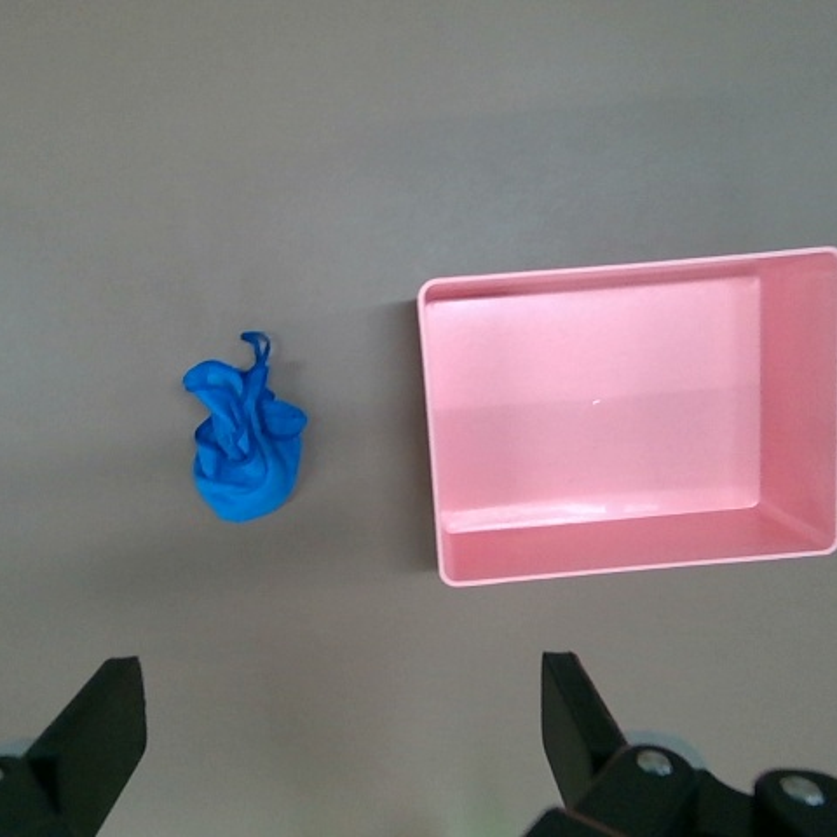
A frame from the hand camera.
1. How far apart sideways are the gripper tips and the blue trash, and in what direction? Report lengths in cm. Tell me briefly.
Roughly 10.4 centimeters left.
